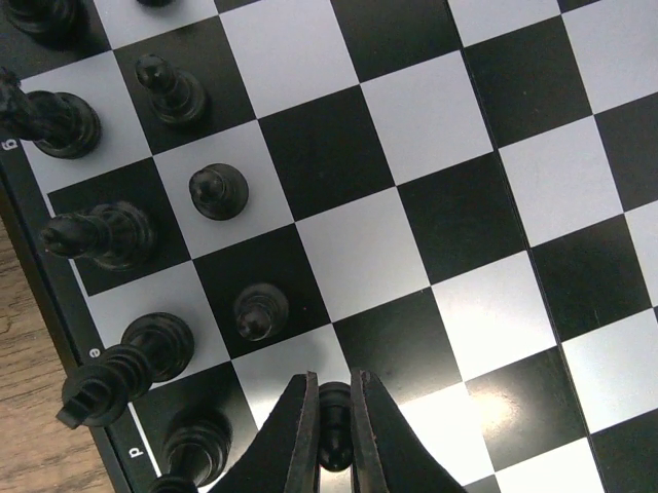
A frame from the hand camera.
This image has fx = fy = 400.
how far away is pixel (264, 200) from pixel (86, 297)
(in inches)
Approx. 2.3 in
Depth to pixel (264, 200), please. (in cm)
Approx. 11.7 cm
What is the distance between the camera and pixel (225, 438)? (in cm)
Approx. 11.8 cm
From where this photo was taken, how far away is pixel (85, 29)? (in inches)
Approx. 4.4 in
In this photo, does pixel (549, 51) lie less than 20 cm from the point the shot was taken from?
Yes
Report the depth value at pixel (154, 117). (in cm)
Approx. 11.4 cm
